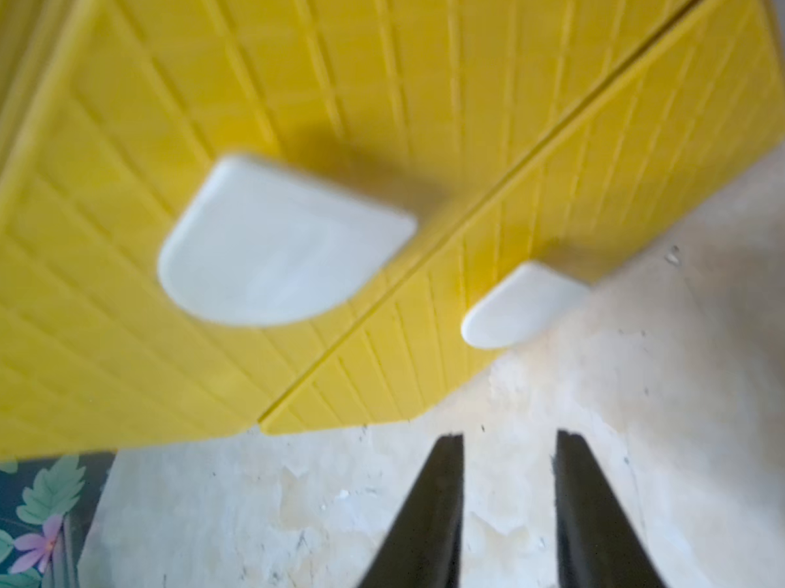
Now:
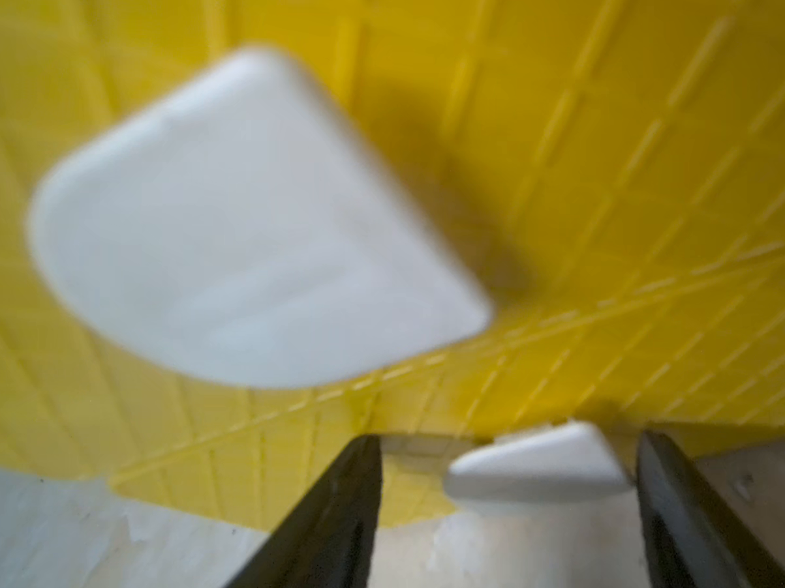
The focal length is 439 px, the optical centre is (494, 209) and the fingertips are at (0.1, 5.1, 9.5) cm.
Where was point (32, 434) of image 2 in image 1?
[203, 412]
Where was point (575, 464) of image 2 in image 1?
[542, 288]
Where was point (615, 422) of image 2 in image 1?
[563, 251]
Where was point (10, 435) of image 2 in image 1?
[189, 416]
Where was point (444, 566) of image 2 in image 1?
[502, 392]
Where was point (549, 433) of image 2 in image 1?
[506, 281]
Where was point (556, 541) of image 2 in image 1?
[566, 343]
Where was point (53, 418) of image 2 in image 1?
[208, 395]
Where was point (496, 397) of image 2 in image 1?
[472, 271]
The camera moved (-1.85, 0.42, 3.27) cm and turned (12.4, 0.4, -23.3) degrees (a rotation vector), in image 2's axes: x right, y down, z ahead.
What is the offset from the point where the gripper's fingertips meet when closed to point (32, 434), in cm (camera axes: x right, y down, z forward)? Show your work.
Same point in image 1: (203, 412)
Lens distortion: small, but non-square pixels can throw off triangulation
Estimated depth ~ 7.9 cm
Right of the camera ~ -8.4 cm
Down from the camera ~ 3.8 cm
From the fingertips = (right, down, depth) - fingertips = (-8.4, 3.8, 7.9) - (0.1, 5.1, 9.5) = (-8.5, -1.3, -1.6) cm
Between the fingers? no
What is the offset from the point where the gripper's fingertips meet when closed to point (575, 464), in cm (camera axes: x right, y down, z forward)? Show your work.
Same point in image 1: (542, 288)
Lens distortion: small
With the camera's turn undone = (542, 288) rotated by (-12.4, -0.4, 23.3) degrees = (485, 402)
Disparity in x = 485 - 575 = -90 px
Pixels from centre = 485 - 494 = -9 px
Depth = (focal length * move right - pixels from centre * move ahead) / disparity = (439 * (-1.85) - (-9) * 3.27) / (-90) = (-812.15 - (-29.43)) / (-90) = -782.72 / (-90) = 8.7 cm
Right of the camera ~ 1.6 cm
Down from the camera ~ 4.7 cm
From the fingertips = (right, down, depth) - fingertips = (1.6, 4.7, 8.7) - (0.1, 5.1, 9.5) = (1.5, -0.4, -0.8) cm
Between the fingers? yes
